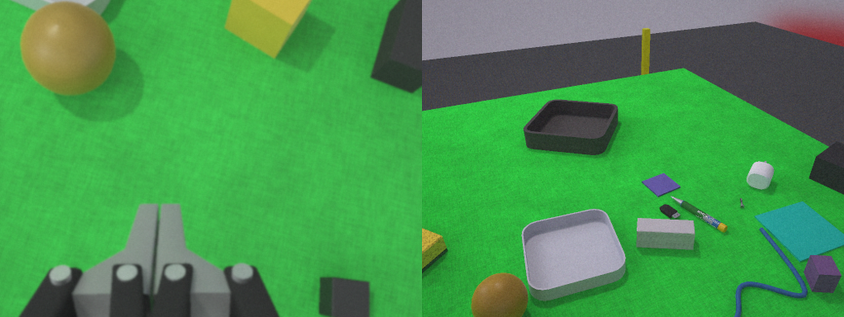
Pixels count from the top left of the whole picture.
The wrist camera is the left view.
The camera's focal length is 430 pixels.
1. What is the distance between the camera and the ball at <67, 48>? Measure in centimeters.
That's 27.8 cm.
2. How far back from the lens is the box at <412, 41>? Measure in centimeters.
Depth: 34.4 cm.
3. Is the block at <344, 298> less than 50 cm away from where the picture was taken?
Yes.
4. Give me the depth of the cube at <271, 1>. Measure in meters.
Maybe 0.320 m.
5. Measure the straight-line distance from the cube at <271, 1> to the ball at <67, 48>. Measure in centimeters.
Around 15.2 cm, point to point.
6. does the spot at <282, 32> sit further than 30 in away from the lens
No.
